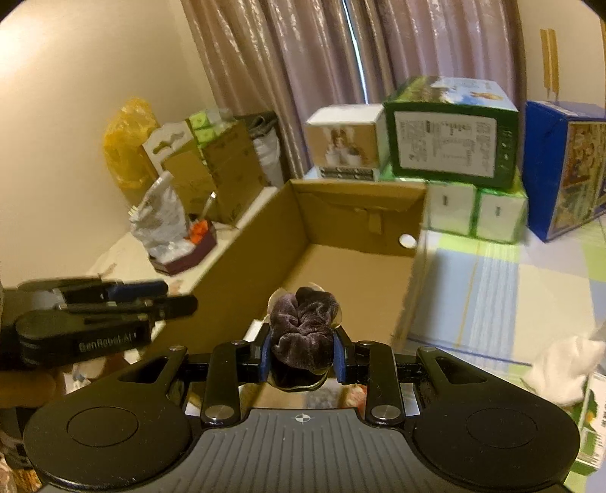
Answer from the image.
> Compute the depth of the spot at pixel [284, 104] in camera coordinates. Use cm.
143.7 cm
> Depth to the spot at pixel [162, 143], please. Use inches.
49.7 in
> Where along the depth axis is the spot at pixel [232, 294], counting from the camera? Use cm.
35.6 cm
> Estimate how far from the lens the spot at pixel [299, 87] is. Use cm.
136.7 cm
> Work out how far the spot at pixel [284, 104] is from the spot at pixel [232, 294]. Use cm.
143.1 cm
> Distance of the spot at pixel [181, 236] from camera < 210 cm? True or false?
true
